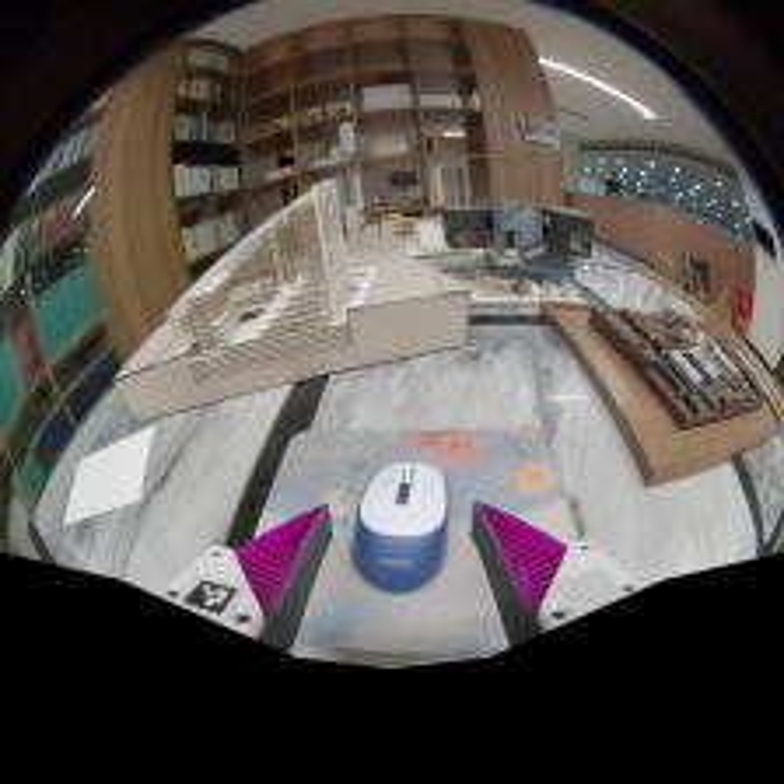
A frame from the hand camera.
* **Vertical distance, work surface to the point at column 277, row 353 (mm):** 49
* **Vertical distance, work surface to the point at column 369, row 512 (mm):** 40
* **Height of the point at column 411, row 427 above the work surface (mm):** 0
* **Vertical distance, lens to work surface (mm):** 217
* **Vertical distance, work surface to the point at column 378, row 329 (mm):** 52
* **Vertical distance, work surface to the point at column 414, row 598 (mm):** 0
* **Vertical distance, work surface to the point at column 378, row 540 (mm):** 39
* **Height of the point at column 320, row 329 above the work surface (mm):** 68
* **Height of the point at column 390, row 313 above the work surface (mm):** 70
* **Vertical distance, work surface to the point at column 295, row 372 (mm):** 17
